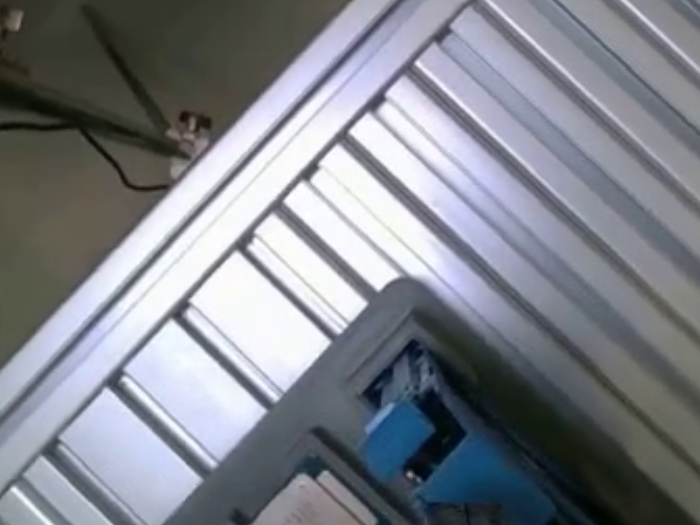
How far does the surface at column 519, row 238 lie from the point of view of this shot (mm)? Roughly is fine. The surface at column 519, row 238 has a depth from the camera of 336 millimeters.
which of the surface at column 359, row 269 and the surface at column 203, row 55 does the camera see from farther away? Of the two, the surface at column 359, row 269 and the surface at column 203, row 55, the farther is the surface at column 203, row 55.
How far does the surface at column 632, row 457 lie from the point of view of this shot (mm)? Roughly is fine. The photo places the surface at column 632, row 457 at a depth of 333 millimeters.
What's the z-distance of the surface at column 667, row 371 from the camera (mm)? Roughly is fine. In this image, the depth of the surface at column 667, row 371 is roughly 331 millimeters.
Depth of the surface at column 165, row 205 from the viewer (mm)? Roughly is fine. From the viewpoint of this photo, the surface at column 165, row 205 is 348 millimeters away.
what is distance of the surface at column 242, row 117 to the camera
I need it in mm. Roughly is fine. From where the picture was taken, the surface at column 242, row 117 is about 344 millimeters away.
